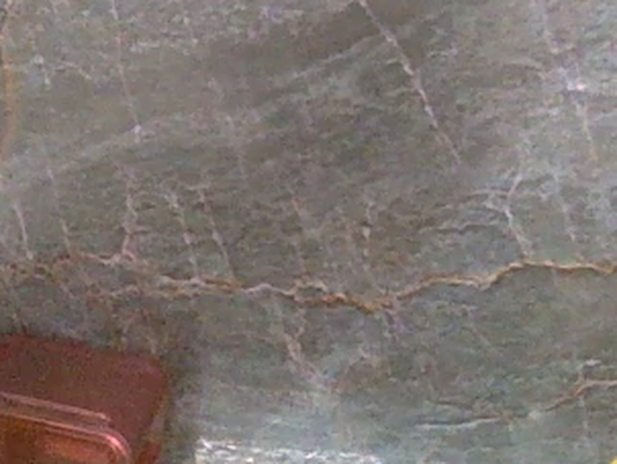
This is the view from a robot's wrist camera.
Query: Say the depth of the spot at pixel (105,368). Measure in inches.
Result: 4.1 inches
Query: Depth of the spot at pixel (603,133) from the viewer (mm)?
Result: 98 millimeters
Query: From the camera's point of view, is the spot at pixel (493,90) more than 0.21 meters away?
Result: no
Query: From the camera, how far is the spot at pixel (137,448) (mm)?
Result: 94 millimeters
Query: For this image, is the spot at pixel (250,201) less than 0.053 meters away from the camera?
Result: no
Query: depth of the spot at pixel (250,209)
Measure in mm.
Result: 104 millimeters
